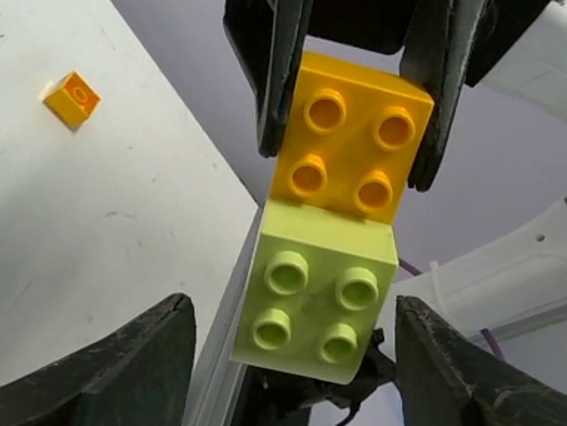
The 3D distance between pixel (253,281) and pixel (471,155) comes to 65.8 centimeters.
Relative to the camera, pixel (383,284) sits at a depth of 12.4 centimeters.
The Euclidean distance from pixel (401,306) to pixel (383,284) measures 1.5 centimeters.
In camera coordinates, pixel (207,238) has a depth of 61.2 centimeters.
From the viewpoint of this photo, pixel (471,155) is 72.9 centimeters away.
